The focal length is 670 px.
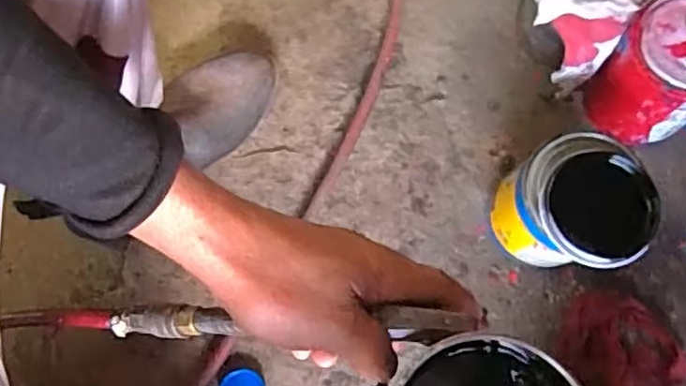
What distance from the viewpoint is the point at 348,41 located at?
0.75 metres

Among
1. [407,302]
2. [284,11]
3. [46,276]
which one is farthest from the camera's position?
[284,11]

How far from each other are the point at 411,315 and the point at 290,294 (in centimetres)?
7.5

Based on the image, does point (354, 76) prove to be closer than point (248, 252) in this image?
No

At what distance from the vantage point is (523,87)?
2.386 ft

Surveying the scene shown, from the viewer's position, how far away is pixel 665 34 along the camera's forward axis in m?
0.62

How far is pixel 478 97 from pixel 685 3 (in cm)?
20.7

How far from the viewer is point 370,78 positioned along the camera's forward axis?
72.4 cm

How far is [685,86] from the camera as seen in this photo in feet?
1.98

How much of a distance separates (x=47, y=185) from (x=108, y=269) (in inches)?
17.18

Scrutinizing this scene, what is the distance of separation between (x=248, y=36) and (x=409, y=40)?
7.10 inches

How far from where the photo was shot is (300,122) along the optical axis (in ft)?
2.38

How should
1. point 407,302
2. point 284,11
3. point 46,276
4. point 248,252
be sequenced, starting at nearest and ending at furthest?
point 248,252
point 407,302
point 46,276
point 284,11

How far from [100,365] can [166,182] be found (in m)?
0.47

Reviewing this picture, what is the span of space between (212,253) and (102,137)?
0.217 feet

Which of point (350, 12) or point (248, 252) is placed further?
point (350, 12)

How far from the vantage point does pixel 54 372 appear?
676mm

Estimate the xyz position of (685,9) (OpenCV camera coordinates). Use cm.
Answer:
(30.6, -16.4, 61.8)

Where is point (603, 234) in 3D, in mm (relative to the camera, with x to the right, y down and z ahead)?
(214, 35, 566)

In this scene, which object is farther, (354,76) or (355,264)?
(354,76)

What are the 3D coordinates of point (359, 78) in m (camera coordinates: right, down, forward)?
(0.018, -0.126, 0.738)

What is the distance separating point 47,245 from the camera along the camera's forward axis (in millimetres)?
695

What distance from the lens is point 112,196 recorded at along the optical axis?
0.27 meters
